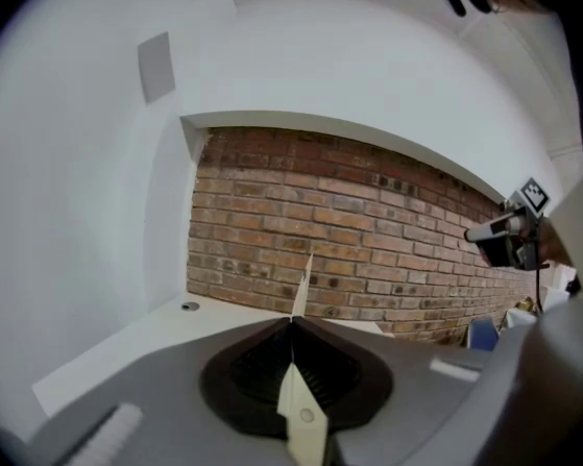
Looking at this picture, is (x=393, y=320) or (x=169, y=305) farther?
(x=393, y=320)

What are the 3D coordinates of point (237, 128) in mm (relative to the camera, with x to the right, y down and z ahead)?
(-216, -428, 556)

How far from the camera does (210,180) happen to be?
56.1cm

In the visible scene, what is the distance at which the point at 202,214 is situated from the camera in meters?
0.56

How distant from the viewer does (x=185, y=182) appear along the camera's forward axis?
0.52m

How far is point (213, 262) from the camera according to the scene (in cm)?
56.2

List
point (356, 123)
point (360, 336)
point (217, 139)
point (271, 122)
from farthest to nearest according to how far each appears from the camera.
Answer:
point (217, 139), point (271, 122), point (356, 123), point (360, 336)

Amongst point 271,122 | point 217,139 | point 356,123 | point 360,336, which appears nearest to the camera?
point 360,336

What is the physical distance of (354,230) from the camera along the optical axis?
0.56 meters

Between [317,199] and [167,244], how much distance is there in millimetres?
565

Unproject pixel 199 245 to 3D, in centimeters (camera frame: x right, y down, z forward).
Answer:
(-36.3, 4.6, 56.2)

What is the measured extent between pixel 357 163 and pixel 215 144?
1.859 ft

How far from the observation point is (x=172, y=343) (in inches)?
11.02

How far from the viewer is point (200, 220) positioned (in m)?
0.56

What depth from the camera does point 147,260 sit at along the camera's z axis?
1.250ft

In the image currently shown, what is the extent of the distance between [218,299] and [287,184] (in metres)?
0.53

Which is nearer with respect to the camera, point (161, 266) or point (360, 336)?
point (360, 336)

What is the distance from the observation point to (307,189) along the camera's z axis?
56.1cm

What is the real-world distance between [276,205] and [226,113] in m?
0.36

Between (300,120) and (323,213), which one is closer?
(300,120)

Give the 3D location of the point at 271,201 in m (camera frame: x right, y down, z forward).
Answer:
(-0.071, -0.114, 0.560)

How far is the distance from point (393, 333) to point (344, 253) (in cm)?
46.0

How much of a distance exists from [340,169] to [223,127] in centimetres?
50.3
